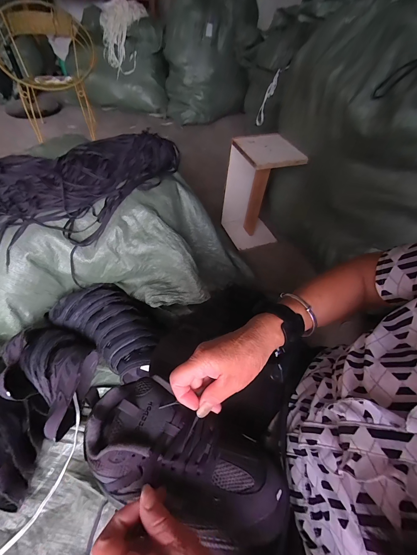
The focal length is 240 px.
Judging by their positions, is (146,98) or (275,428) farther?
(146,98)

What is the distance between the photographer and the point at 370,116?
637mm

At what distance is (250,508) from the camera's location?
0.259 metres

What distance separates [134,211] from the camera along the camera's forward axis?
2.353 ft

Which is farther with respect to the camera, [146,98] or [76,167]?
[146,98]

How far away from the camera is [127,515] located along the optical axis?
0.221 m

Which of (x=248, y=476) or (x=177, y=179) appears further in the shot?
(x=177, y=179)

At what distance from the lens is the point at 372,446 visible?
199 millimetres

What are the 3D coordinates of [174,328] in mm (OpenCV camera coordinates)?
(-99, 149, 716)

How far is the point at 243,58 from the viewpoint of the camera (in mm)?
1915

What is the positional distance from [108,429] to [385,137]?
2.789 feet

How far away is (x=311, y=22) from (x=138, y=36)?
1654 millimetres

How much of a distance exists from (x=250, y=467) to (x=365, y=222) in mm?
817

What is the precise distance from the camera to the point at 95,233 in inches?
28.33

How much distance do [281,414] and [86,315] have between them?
1.957 ft

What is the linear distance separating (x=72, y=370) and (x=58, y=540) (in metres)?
0.352

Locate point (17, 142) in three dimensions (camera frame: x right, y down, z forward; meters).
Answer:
(-1.388, -0.981, 1.778)

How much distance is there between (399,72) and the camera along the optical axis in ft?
1.979

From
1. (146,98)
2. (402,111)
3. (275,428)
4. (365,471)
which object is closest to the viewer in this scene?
(365,471)

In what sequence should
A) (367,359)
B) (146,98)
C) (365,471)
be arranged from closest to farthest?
(365,471), (367,359), (146,98)

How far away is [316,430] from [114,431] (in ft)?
0.744

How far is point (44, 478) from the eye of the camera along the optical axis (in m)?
0.583

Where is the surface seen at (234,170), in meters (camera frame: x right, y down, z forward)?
(0.109, -0.443, 1.011)
